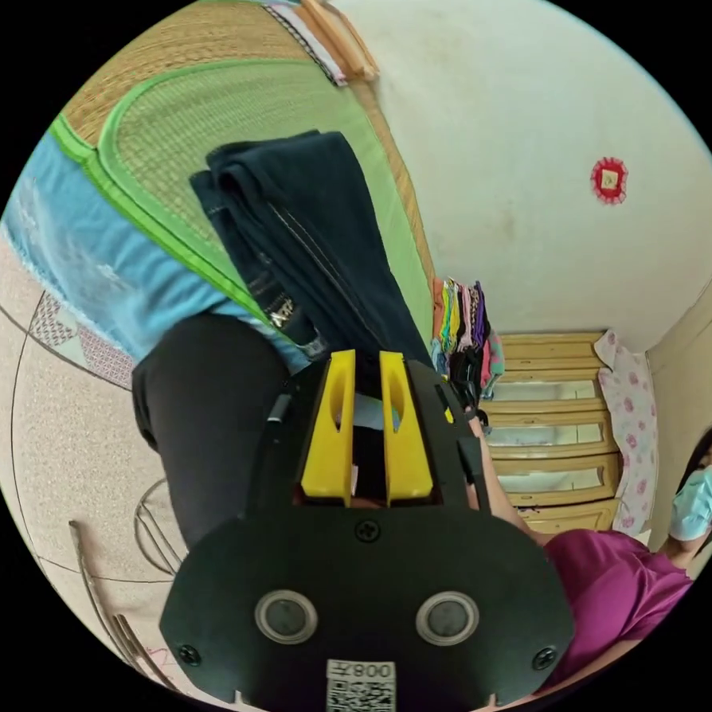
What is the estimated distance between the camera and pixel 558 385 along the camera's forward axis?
173.0 cm

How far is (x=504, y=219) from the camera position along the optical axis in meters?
1.21

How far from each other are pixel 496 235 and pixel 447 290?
593 millimetres

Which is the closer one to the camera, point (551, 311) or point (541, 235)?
point (541, 235)

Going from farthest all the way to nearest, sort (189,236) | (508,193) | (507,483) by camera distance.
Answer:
(507,483), (508,193), (189,236)

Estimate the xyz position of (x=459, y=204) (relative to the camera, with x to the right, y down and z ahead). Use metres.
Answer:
(0.685, -1.037, 1.236)

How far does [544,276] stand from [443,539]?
223.6 centimetres

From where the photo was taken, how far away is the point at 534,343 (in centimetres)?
197.3

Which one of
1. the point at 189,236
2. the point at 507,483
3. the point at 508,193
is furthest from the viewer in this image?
the point at 507,483

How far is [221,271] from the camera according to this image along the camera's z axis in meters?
0.24

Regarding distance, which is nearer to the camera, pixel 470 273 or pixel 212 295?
pixel 212 295

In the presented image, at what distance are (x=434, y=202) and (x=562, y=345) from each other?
6.560ft

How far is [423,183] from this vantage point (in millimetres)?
1186

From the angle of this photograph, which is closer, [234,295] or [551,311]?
[234,295]

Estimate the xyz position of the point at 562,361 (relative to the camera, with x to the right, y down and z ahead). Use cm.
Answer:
(216.0, 3.4, 175.4)

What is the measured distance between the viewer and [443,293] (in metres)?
1.48

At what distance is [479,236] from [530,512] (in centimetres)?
240.5

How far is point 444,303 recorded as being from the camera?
1.46m

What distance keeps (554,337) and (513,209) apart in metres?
1.56

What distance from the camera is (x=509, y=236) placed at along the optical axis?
4.251 feet

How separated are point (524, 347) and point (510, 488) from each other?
1463mm

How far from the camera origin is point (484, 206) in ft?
3.89

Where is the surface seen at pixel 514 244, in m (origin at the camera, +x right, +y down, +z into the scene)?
(1.188, -0.861, 1.329)
